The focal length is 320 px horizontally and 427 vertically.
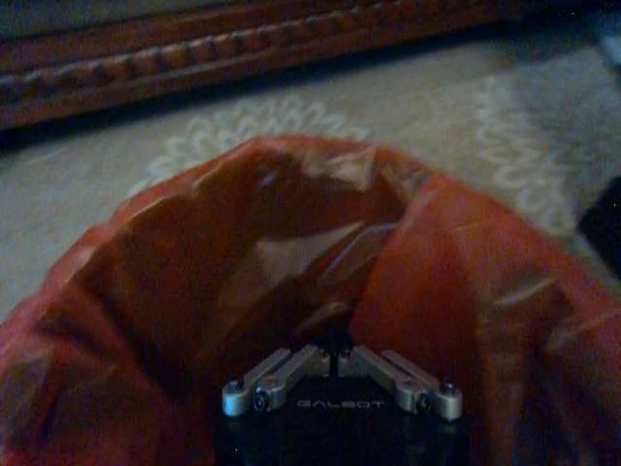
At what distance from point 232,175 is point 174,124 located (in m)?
0.52

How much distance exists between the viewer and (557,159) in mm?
538

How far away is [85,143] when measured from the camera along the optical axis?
1.869 ft

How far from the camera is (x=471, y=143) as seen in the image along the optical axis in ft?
1.84

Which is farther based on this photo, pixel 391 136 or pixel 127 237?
pixel 391 136

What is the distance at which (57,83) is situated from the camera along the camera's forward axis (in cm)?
44.7

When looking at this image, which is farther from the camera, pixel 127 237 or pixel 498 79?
pixel 498 79

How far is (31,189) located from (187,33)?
327 mm

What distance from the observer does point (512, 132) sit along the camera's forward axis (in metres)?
0.57

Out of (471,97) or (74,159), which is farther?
(471,97)

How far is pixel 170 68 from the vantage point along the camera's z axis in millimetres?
481

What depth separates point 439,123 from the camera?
1.931 feet

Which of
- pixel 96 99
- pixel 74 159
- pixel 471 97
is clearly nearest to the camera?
pixel 96 99

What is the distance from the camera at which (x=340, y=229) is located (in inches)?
6.45

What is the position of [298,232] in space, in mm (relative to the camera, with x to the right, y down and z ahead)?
(-9, -2, 165)

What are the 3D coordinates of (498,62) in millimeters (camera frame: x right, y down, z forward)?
(400, -287, 689)

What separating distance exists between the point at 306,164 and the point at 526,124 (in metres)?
0.60

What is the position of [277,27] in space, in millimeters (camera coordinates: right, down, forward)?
(-60, -249, 499)

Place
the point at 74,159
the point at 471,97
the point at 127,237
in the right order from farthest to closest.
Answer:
the point at 471,97, the point at 74,159, the point at 127,237

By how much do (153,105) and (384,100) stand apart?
1.501ft

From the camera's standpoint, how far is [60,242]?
46.2 centimetres

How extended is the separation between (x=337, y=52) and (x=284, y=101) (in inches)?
5.13

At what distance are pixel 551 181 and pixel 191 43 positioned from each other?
23.43 inches
